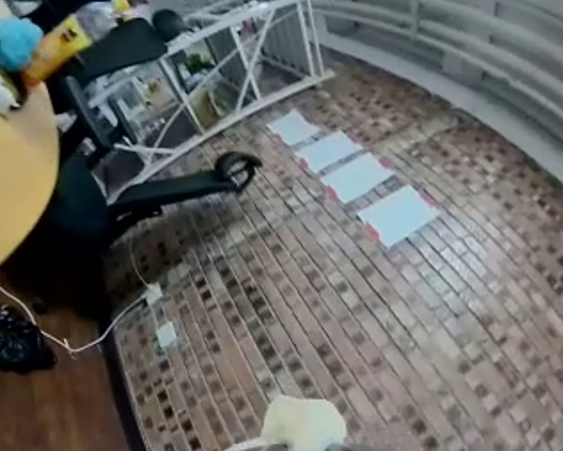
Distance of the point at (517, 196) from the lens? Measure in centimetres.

106.3

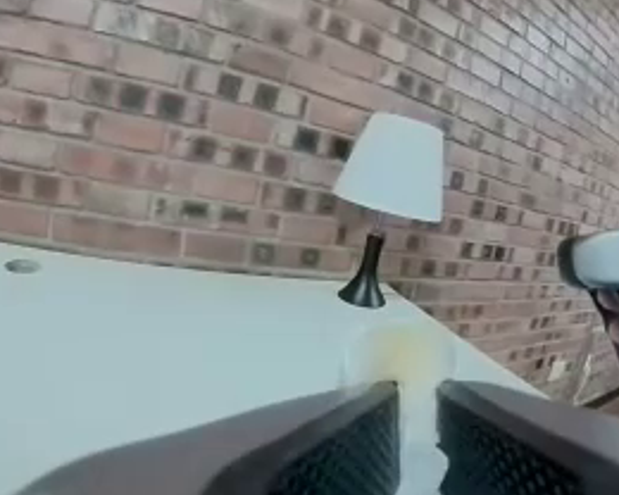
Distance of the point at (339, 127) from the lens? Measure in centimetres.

73.1

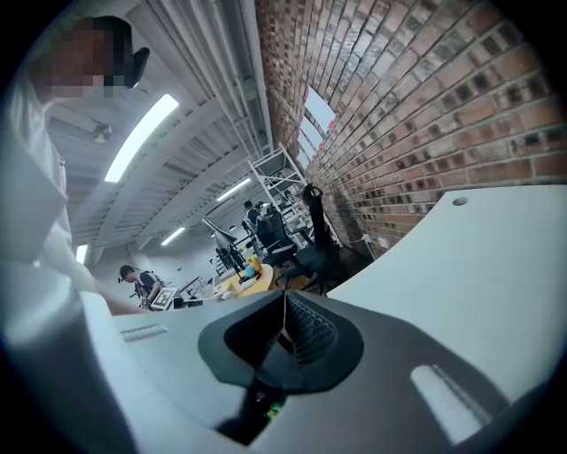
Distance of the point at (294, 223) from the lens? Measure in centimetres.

222.5

